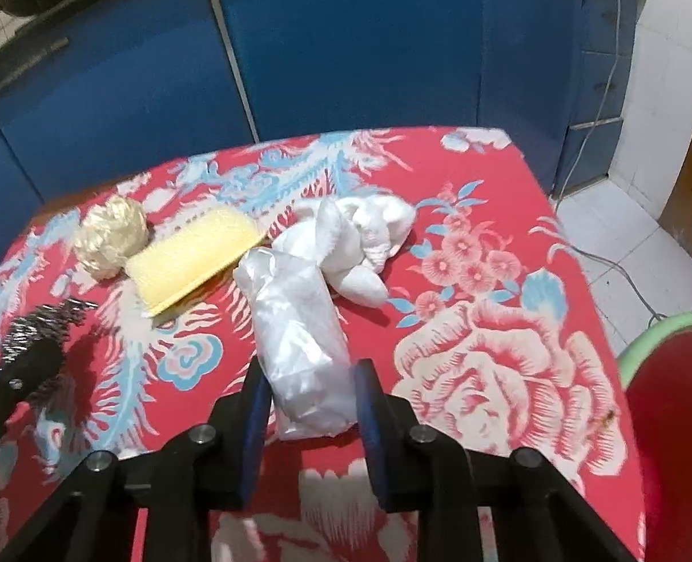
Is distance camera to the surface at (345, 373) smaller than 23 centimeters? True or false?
True.
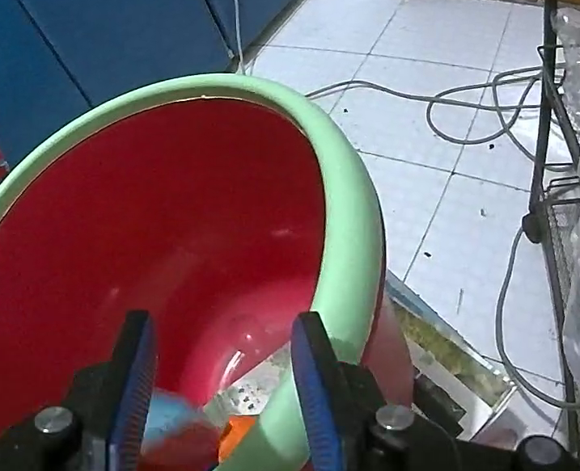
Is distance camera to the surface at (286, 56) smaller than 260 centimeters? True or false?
True.
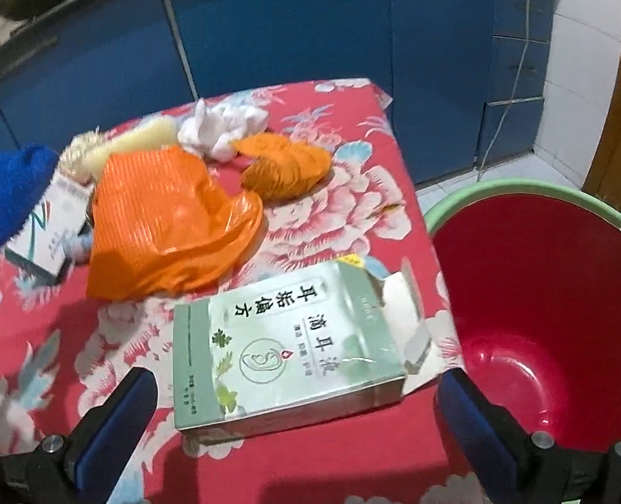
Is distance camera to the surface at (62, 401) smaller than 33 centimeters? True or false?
True.
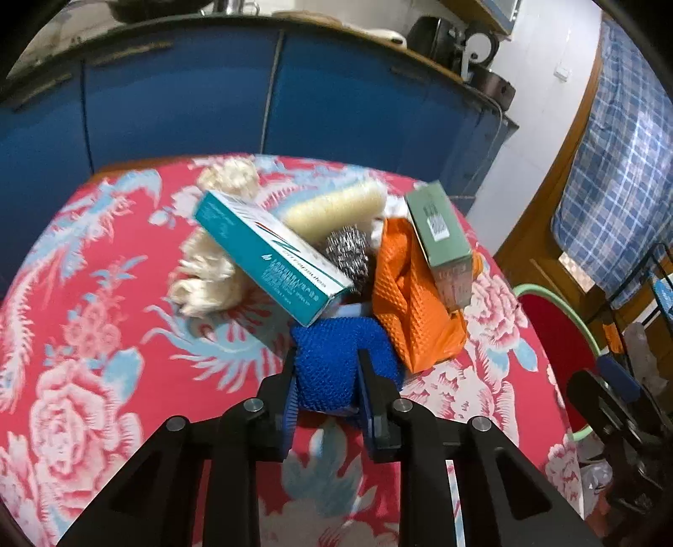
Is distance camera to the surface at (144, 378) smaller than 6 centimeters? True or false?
False.
